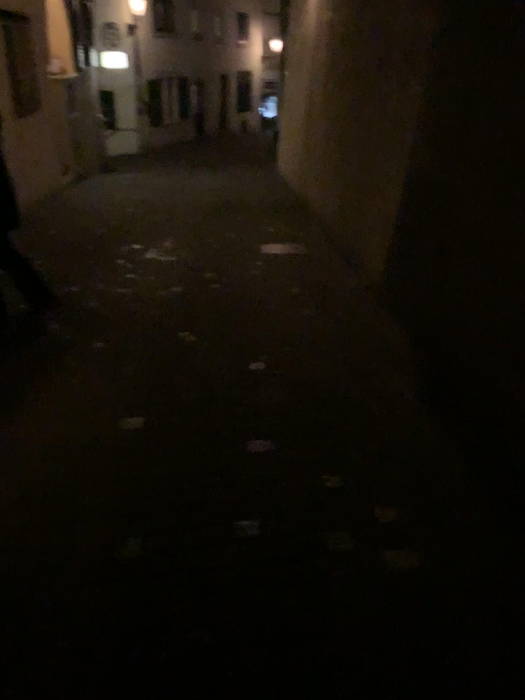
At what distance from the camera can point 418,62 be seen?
11.5 feet

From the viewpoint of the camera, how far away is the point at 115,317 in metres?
4.20

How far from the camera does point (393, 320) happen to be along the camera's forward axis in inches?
153

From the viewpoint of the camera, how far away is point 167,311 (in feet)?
14.2

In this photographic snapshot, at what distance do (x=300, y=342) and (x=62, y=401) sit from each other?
151 centimetres

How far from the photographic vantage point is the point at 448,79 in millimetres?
2783

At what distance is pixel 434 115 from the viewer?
302 centimetres

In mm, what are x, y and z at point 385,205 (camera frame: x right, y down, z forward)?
(878, -971, 4113)

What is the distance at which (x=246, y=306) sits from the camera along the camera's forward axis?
4.44 m

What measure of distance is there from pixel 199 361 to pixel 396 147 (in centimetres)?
201

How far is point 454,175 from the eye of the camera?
2.51 metres

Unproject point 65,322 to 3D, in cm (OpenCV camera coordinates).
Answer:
(-136, -14, 403)

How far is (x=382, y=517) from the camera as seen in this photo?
2051mm

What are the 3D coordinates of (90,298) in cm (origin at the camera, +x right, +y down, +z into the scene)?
(-136, -35, 462)
